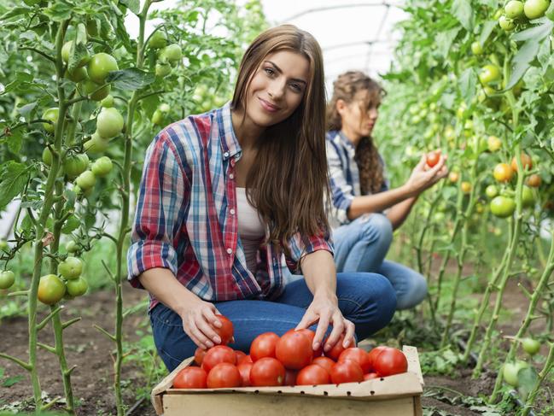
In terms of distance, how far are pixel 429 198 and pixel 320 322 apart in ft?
10.8

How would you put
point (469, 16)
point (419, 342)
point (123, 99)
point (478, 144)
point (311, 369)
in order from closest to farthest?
point (311, 369)
point (123, 99)
point (469, 16)
point (478, 144)
point (419, 342)

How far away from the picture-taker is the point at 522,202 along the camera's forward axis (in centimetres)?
220

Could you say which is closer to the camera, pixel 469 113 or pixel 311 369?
pixel 311 369

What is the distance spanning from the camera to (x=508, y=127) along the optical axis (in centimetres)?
212

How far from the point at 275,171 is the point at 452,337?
5.13ft

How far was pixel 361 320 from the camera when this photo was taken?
1.93 meters

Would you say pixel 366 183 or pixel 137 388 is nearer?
pixel 137 388

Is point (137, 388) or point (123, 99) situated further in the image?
point (137, 388)

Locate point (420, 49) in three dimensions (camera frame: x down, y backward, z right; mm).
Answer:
(-773, -3084, 702)

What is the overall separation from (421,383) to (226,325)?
0.48 metres

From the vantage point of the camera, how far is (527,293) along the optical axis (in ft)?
6.30

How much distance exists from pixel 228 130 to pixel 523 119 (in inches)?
41.3

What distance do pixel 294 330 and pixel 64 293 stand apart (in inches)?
21.4

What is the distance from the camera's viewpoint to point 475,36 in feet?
7.48

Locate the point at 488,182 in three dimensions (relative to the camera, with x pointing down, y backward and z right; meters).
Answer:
(-0.12, -2.93, 0.98)

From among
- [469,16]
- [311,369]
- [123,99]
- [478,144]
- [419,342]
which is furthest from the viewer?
[419,342]

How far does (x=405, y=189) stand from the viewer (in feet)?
8.50

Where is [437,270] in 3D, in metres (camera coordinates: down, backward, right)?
(0.60, -6.05, 1.54)

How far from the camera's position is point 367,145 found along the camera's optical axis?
3076 millimetres

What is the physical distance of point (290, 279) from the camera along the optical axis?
8.06 ft

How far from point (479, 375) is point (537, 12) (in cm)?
137

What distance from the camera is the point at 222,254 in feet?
5.79
